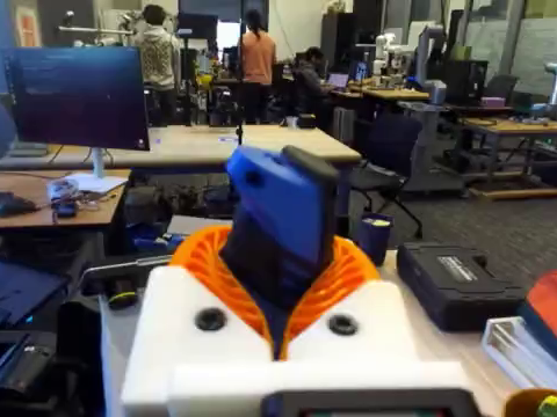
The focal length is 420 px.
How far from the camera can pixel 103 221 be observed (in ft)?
4.471

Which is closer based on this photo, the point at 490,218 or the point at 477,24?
the point at 490,218

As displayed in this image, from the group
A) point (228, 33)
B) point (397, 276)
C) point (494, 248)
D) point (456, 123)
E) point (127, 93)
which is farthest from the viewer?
point (228, 33)

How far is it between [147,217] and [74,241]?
1553mm

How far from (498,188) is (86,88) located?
13.562ft

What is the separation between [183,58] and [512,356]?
4378 mm

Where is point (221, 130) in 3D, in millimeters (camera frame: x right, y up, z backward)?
(-390, 530, -2849)

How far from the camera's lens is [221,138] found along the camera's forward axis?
261.2 centimetres

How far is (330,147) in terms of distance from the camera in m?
2.386

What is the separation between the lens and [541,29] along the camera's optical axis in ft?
16.501

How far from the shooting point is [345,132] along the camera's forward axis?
4500mm

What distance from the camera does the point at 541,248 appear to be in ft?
10.827

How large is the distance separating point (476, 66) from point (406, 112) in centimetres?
95.7

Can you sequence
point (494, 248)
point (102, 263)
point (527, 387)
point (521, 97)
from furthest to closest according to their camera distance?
point (521, 97), point (494, 248), point (527, 387), point (102, 263)

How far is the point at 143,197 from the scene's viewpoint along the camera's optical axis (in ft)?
9.854

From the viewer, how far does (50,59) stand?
157.2 centimetres

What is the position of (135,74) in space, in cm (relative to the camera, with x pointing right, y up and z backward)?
(-52.4, 49.1, -153.1)

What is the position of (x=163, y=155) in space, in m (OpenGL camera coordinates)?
(-0.593, 0.272, -2.159)

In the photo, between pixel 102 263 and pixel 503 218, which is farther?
pixel 503 218

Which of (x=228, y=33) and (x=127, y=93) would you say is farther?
(x=228, y=33)

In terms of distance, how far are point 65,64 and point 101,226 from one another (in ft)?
2.232

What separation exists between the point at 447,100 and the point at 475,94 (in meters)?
0.290

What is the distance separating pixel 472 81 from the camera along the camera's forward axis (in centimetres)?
445.6
